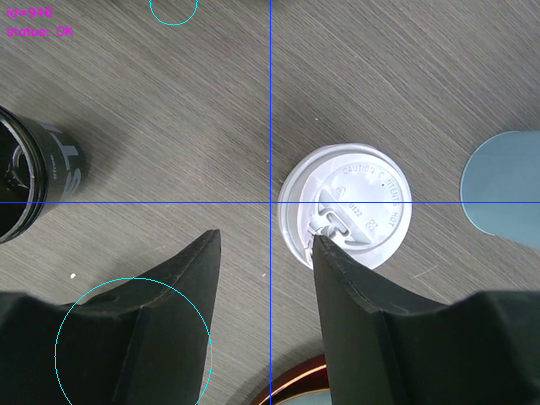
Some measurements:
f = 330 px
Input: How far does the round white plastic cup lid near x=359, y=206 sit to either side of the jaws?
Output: right: 58 millimeters
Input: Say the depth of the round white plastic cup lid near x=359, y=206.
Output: 211 millimeters
